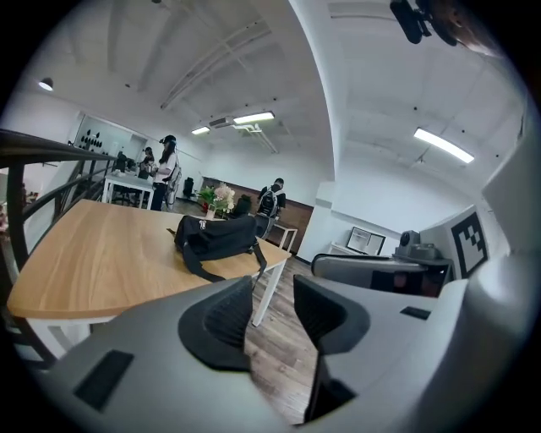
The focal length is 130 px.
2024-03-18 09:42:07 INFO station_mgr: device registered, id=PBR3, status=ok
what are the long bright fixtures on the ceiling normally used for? lighting up the room
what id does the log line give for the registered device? PBR3
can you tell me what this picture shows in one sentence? a fisheye view past a gripper's dark jaws of a bright white room with a black bag on a wooden table, some flowers, and a few people standing in the background.
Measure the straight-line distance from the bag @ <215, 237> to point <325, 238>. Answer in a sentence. distance from the bag @ <215, 237> to point <325, 238> is roughly 2.93 m
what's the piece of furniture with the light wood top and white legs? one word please table
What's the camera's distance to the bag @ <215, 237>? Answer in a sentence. The range from the camera to the bag @ <215, 237> is 0.48 m.
